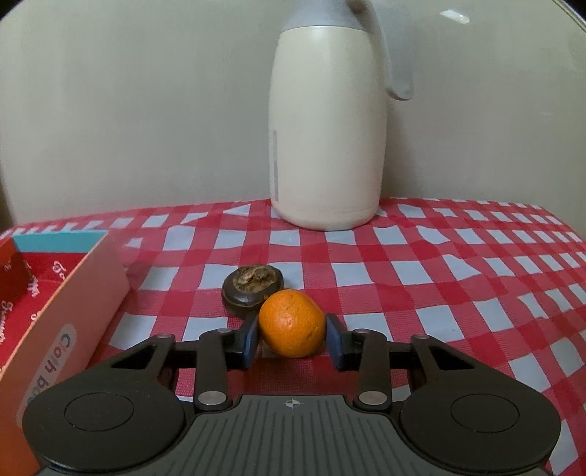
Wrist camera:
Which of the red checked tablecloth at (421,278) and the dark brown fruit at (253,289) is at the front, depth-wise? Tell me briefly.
The dark brown fruit.
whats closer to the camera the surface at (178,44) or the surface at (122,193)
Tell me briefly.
The surface at (178,44) is nearer.
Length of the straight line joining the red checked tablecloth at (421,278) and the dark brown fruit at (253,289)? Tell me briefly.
Roughly 143 mm in a straight line.
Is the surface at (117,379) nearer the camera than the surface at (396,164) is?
Yes.
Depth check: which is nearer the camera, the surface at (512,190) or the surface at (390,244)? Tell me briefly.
the surface at (390,244)
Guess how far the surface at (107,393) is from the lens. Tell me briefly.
Somewhere near 53 mm.
